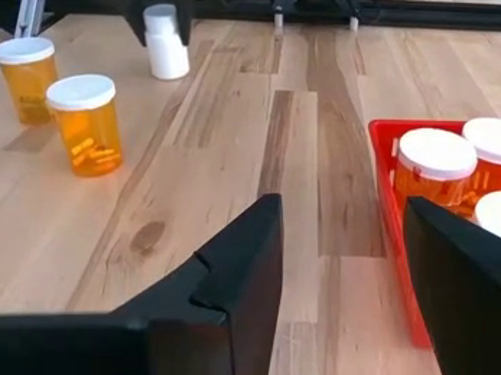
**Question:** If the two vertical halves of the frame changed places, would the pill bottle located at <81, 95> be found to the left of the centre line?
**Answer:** No.

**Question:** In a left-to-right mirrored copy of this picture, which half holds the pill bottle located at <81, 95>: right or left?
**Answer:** Right.

